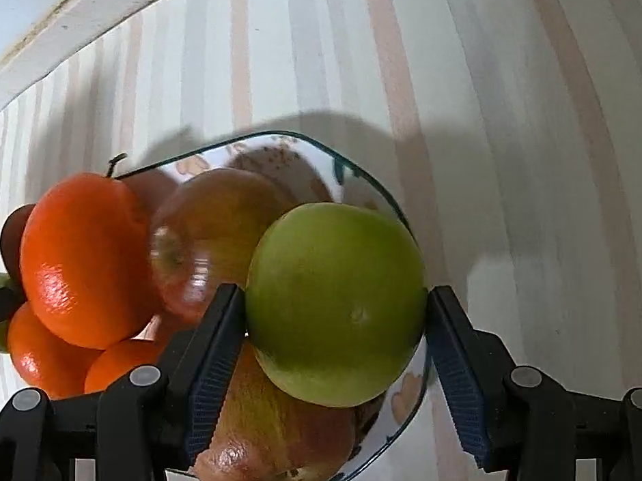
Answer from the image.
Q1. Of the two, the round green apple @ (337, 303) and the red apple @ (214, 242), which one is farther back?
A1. The red apple is the farther one.

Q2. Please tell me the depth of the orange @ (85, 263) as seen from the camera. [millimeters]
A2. Estimated at 157 mm.

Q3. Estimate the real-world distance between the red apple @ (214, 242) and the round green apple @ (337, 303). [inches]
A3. Just about 2.3 in.

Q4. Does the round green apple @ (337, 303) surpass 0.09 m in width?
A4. no

